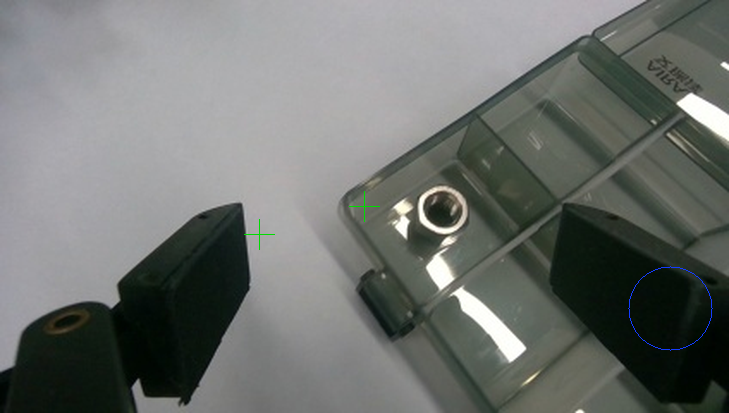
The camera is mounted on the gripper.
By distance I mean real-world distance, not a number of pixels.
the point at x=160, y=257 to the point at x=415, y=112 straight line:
15.2 centimeters.
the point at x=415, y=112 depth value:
19.5 centimeters.
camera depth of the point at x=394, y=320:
13.6 centimeters.
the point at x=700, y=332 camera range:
6.2 centimeters.
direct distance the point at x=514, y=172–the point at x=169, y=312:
13.1 centimeters.
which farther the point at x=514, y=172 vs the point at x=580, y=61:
The point at x=580, y=61.
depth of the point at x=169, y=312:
6.4 centimeters.
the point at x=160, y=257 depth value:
7.1 centimeters.
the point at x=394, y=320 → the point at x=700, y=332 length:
8.9 centimeters.
